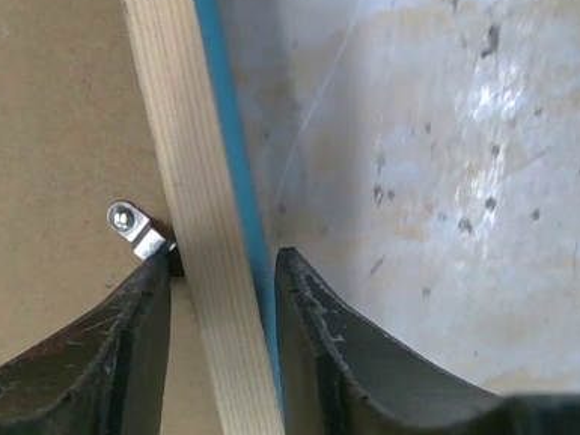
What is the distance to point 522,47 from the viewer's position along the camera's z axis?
137 millimetres

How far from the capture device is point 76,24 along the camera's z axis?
0.471 ft

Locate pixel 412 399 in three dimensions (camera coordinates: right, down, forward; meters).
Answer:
(0.013, 0.020, 0.074)

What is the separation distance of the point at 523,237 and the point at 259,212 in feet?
0.197

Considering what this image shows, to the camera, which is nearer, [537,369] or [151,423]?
[151,423]

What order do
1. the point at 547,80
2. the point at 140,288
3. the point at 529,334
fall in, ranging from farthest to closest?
1. the point at 529,334
2. the point at 547,80
3. the point at 140,288

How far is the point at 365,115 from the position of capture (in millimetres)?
144

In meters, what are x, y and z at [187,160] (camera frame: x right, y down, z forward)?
(-0.022, -0.012, 0.138)

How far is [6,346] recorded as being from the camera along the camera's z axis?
6.92 inches

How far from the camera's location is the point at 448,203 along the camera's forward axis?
0.150 m

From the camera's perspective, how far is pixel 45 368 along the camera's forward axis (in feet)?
0.268

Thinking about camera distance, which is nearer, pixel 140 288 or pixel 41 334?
pixel 140 288

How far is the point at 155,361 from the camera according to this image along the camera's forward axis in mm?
126

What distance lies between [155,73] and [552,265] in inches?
3.88

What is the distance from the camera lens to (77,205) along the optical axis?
159 mm

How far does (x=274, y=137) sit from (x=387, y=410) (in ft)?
0.296

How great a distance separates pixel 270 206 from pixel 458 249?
0.044 m

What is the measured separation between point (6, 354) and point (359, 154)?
11.1 cm

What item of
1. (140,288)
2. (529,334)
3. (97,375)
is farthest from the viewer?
(529,334)

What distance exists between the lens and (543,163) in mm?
146

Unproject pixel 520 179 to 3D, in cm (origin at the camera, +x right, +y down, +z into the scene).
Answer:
(5.0, -0.9, 14.7)

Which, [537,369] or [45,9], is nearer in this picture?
[45,9]

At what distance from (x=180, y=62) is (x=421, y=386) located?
83mm
